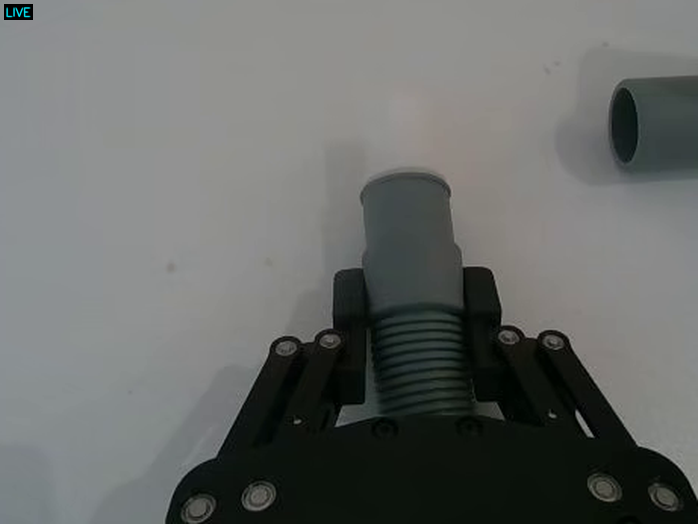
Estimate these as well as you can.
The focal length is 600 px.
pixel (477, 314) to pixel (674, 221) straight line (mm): 70
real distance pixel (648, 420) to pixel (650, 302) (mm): 31
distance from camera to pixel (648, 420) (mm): 139
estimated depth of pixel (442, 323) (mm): 143
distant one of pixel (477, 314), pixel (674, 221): pixel (674, 221)
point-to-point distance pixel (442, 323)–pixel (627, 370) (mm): 48
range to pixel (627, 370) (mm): 144
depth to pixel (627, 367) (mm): 144
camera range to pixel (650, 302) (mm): 152
